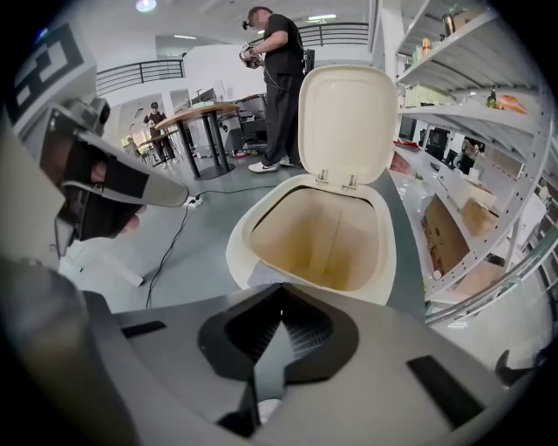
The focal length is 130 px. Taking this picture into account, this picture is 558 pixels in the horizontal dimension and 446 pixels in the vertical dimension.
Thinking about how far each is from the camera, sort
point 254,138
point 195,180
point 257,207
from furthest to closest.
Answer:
point 254,138
point 195,180
point 257,207

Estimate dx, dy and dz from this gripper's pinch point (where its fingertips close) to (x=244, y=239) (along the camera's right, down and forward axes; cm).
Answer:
(-4.1, -2.6, 6.2)

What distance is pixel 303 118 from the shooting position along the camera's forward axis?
0.238 m

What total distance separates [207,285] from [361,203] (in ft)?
2.142

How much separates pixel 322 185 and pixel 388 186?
3.801 feet

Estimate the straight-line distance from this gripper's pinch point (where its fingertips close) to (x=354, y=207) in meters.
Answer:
0.259

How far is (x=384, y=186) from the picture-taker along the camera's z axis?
3.300 ft

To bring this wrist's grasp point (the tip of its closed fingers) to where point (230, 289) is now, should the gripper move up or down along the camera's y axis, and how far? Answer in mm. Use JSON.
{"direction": "down", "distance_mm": 243}

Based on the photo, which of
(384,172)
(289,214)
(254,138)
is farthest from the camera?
(254,138)

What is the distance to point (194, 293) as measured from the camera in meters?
0.478

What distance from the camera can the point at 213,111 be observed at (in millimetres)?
1001

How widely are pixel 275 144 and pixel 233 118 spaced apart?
3.481ft

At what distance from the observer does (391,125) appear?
16.6cm

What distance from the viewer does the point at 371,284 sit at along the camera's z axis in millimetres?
113

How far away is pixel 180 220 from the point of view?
856 millimetres

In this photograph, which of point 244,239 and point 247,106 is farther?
point 247,106

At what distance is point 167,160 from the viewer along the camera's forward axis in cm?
276.2

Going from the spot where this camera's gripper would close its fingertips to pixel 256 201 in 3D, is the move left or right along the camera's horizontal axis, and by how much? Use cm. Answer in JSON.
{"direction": "left", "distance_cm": 17.4}

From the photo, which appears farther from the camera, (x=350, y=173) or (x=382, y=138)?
(x=350, y=173)

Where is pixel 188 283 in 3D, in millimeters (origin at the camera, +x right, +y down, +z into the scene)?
(-437, 304, 512)

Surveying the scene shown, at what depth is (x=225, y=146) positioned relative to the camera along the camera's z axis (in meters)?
1.890

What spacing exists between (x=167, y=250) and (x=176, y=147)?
4066 mm

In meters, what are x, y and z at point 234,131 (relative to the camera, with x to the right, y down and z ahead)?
(-0.690, -1.294, 1.694)

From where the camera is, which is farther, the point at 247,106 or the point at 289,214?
the point at 247,106

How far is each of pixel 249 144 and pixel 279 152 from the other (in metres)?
0.822

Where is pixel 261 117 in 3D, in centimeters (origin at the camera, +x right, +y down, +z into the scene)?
(-37.8, -188.7, 207.5)

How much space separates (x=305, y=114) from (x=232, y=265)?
30.7 centimetres
